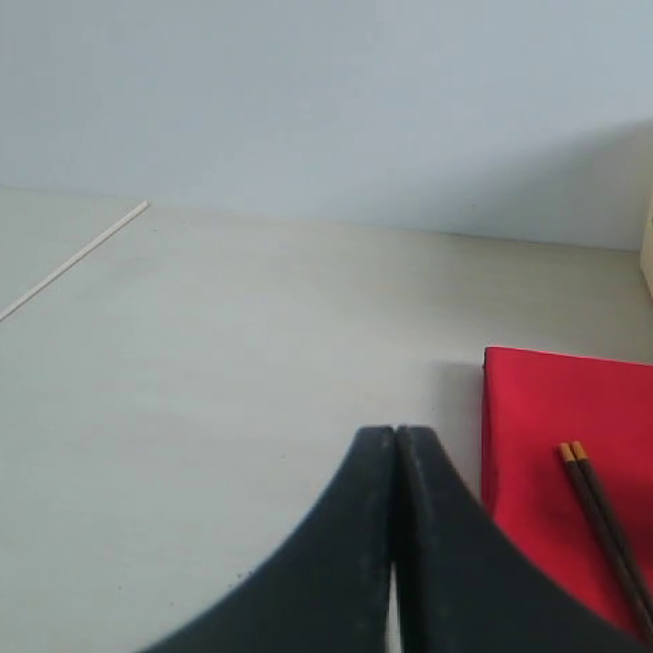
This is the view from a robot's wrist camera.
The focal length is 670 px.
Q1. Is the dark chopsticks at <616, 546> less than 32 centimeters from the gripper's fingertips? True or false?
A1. true

